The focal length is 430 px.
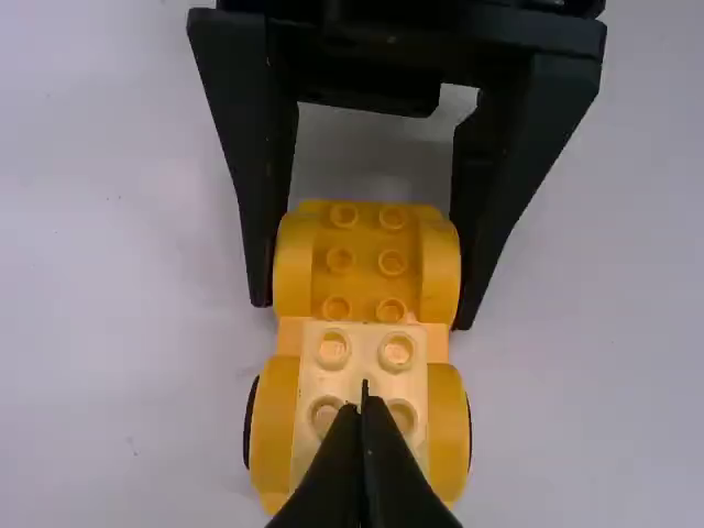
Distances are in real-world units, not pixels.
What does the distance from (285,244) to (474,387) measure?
0.078 m

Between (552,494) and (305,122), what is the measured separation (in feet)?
0.536

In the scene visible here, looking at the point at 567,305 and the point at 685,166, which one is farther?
the point at 685,166

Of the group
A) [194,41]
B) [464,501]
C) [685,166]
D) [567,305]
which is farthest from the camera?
[685,166]

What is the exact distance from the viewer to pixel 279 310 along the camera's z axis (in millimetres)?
122

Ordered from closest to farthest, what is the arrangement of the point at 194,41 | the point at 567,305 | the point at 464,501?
the point at 194,41, the point at 464,501, the point at 567,305

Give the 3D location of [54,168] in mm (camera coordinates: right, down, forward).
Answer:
(-121, -39, 167)

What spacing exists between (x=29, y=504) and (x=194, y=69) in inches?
6.79

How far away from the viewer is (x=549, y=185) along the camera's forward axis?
176mm

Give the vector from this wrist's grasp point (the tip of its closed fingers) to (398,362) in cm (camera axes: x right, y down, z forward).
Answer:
(0.9, -1.1, 1.4)

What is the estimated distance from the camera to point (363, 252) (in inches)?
5.04

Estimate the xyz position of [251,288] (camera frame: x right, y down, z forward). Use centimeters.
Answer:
(-3.4, 0.6, 13.1)

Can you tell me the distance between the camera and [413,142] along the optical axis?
18.1 cm

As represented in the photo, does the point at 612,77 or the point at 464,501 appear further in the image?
the point at 612,77

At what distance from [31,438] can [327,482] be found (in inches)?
4.74

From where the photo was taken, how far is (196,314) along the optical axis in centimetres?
14.8

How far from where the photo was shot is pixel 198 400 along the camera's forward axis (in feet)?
0.448

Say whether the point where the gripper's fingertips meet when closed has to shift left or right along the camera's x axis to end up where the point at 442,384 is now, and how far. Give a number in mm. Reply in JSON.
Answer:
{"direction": "right", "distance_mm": 21}

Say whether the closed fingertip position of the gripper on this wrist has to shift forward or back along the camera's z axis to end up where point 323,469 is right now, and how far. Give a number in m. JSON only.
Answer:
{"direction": "back", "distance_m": 0.031}

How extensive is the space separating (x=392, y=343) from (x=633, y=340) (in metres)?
0.098

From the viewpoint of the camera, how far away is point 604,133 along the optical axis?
0.618 feet

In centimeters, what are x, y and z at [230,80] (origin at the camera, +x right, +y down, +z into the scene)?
(-3.1, -4.4, 10.1)

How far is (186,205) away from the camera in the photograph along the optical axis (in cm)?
16.4

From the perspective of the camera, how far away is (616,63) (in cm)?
20.6

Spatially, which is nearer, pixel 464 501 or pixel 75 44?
pixel 464 501

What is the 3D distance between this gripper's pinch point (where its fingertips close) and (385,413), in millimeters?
13
